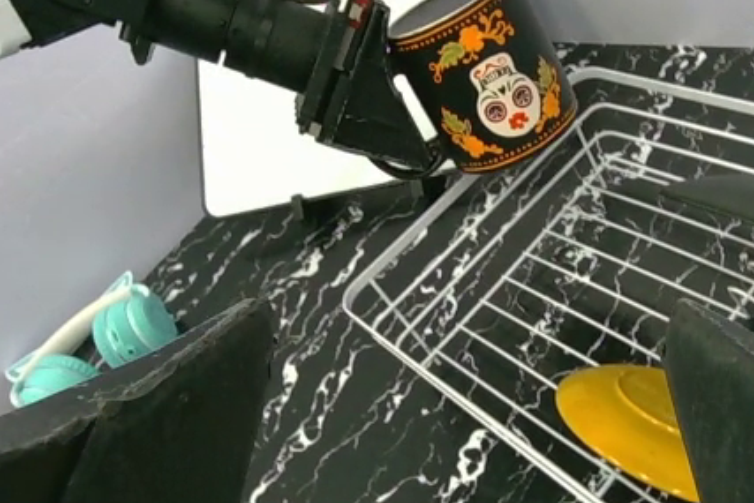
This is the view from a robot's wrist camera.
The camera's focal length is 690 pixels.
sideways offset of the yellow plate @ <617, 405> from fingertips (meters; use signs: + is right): 0.084
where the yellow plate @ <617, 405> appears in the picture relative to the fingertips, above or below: below
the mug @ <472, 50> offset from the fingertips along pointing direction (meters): 0.286
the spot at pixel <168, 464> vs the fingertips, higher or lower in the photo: lower
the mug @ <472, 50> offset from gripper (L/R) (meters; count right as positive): 0.005
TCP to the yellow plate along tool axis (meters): 0.089
